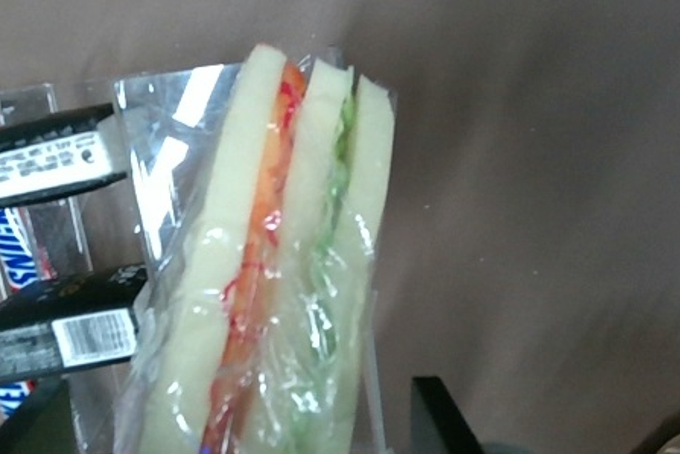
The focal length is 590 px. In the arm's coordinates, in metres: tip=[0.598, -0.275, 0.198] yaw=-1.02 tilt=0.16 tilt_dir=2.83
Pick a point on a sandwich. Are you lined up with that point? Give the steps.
Sandwich: pixel (262, 319)
Going straight down, the gripper lands at: (246, 383)
Error right in the picture ≈ 0.006 m
Error up in the picture ≈ 0.022 m
Picture right, in the arm's axes = (cos(yaw), sin(yaw)) = (cos(-1.02), sin(-1.02)) = (0.523, -0.852)
Picture up, in the arm's axes = (-sin(yaw), cos(yaw)) = (0.852, 0.523)
Move = error right × picture right + error up × picture up = 0.006 × (0.523, -0.852) + 0.022 × (0.852, 0.523) = (0.022, 0.006) m
New position = tip + move = (0.598, -0.275) + (0.022, 0.006) = (0.620, -0.269) m
Length of the move = √(0.022² + 0.006²) = 0.023 m
Lined up (within 0.02 m)? 0.023 ≥ 0.02, so no
